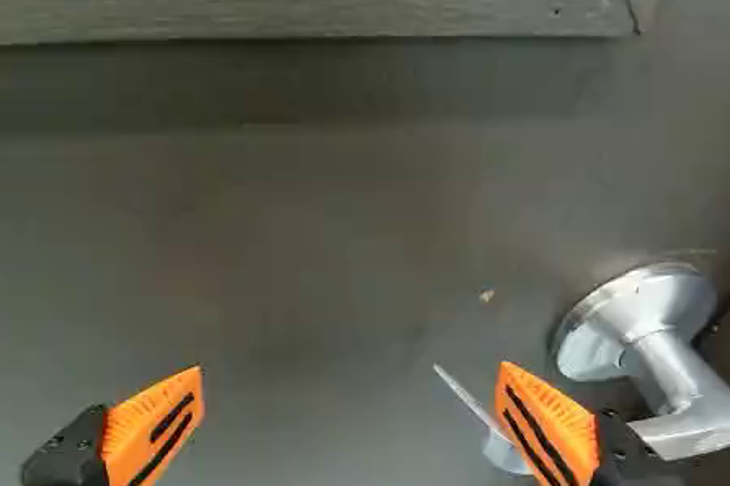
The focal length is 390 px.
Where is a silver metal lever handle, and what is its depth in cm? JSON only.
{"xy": [698, 419], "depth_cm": 16.6}
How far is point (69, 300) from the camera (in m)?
0.165
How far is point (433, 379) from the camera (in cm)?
23.3
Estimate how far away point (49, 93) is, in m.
0.117
